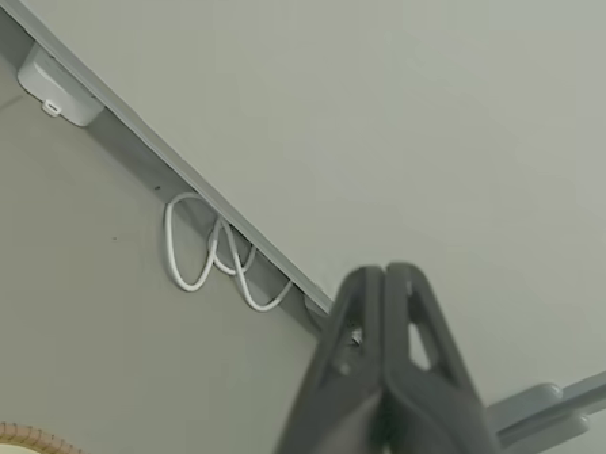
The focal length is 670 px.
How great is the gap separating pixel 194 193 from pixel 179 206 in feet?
0.13

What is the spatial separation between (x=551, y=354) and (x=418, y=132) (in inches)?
15.00

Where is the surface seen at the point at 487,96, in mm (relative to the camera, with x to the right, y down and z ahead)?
(196, -139, 687)

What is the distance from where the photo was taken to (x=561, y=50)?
64.2 cm

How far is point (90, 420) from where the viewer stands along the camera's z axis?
0.65 metres

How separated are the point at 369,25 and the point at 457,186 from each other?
0.688 feet

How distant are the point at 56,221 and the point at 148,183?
0.16 m

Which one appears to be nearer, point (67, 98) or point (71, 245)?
point (71, 245)

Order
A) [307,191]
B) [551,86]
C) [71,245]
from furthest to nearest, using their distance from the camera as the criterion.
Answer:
[307,191] → [71,245] → [551,86]

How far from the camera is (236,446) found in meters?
0.76

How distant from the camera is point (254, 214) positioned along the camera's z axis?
838mm

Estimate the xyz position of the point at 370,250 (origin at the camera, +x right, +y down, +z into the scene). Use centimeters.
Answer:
(8.6, 2.9, 82.7)

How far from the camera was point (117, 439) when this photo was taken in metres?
0.66

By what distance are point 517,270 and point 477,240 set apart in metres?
0.07

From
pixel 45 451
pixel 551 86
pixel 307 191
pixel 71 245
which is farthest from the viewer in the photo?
pixel 307 191

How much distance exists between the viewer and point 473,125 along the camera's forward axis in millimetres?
708

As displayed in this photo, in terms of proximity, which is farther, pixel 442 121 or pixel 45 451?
pixel 442 121

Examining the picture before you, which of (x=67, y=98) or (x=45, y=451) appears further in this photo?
(x=67, y=98)

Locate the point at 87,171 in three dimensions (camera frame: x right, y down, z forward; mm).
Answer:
(-243, -64, 803)

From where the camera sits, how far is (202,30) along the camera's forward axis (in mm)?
715

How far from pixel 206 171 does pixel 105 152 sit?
0.424 feet

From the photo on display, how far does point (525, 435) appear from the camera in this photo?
38.05 inches

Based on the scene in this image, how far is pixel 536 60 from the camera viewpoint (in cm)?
65.4
